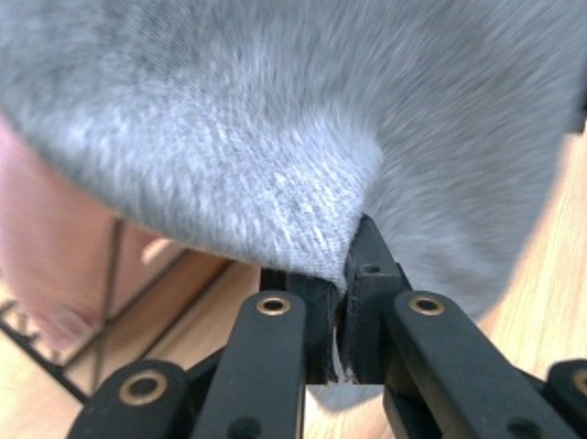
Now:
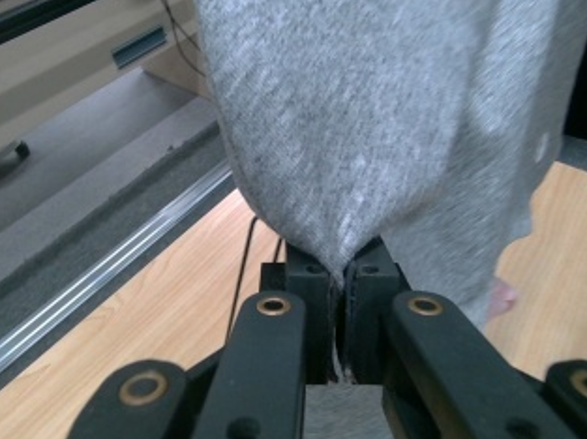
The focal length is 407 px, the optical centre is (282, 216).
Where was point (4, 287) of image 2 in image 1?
out of view
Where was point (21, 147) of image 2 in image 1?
out of view
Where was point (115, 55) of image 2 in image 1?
out of view
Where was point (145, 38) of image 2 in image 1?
out of view
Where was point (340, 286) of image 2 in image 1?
moved
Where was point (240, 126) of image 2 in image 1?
moved
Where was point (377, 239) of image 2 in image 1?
on the gripper
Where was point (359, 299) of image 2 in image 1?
on the gripper
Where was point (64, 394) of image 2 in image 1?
out of view
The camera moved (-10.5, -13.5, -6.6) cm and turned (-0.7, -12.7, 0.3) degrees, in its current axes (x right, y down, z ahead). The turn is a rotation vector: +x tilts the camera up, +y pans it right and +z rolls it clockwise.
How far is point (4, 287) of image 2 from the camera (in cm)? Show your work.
In image 1: out of view, so can't triangulate
Depth by eye ≈ 123.2 cm
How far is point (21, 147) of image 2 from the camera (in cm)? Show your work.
In image 1: out of view, so can't triangulate
Depth by eye ≈ 162.3 cm
